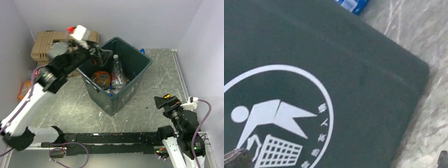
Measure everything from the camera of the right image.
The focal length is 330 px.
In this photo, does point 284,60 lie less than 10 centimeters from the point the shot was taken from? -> nope
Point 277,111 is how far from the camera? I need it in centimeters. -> 29.2 centimeters
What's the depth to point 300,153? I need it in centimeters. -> 32.0 centimeters
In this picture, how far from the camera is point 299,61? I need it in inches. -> 11.5 inches
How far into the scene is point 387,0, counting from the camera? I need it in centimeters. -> 53.4 centimeters
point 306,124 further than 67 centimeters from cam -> nope
